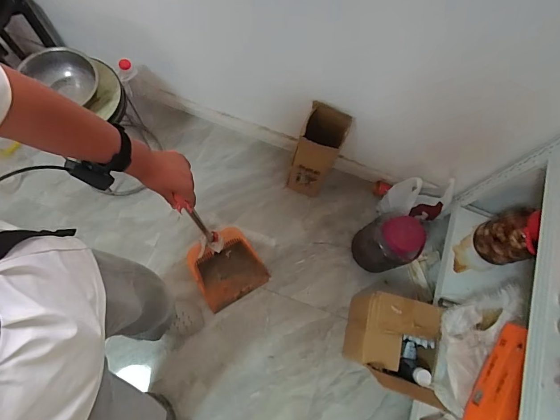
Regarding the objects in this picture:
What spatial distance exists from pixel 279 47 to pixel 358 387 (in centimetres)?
125.8

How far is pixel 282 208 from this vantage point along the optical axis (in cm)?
150.3

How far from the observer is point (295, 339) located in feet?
4.388

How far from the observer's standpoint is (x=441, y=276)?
1.296 metres

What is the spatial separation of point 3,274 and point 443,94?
4.313ft

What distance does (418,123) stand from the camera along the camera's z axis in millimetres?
1330

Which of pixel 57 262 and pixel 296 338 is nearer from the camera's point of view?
pixel 57 262

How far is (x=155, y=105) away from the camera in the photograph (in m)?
1.556

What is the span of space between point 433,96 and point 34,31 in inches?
57.99

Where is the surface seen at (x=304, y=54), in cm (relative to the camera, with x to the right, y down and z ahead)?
(8.3, -51.9, 113.6)

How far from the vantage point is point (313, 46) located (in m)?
1.106

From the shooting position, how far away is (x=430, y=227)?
1508mm

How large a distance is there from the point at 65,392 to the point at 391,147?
1345 mm

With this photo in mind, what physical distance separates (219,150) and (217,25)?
598 millimetres

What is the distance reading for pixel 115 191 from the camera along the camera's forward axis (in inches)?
55.78

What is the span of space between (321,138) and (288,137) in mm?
381

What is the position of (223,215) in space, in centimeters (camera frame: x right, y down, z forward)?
(-24.7, 2.4, 148.9)

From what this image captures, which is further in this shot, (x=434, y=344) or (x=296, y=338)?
(x=296, y=338)

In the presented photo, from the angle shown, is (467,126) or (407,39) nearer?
(407,39)

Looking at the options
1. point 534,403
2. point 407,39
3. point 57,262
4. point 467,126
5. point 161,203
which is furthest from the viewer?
point 161,203

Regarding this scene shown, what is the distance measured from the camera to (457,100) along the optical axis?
1.212m

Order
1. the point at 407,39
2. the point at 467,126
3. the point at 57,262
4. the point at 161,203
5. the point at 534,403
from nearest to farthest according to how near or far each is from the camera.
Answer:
the point at 57,262 < the point at 534,403 < the point at 407,39 < the point at 467,126 < the point at 161,203

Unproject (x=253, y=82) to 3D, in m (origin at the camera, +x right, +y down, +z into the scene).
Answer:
(-0.098, -0.479, 1.281)
